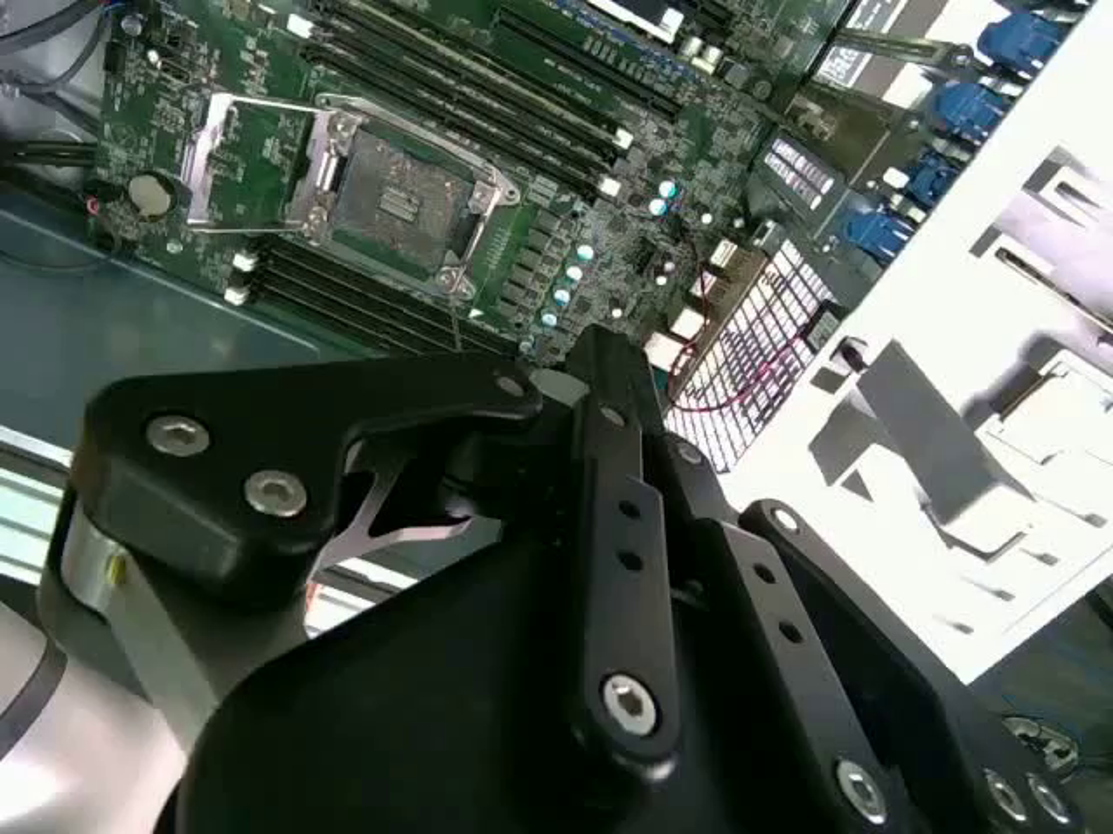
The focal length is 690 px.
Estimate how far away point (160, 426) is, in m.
0.074
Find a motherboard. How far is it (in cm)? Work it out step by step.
Pixel: (395, 174)
Opposite edges: (96, 182), (745, 182)
Apparent span = 745 - 96 = 649 px
True span ≈ 31.9 cm
Distance from the camera = focal length × true span / apparent span = 690 × 31.9 / 649 = 33.9 cm
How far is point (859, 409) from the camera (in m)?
0.402
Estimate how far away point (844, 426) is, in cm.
39.9
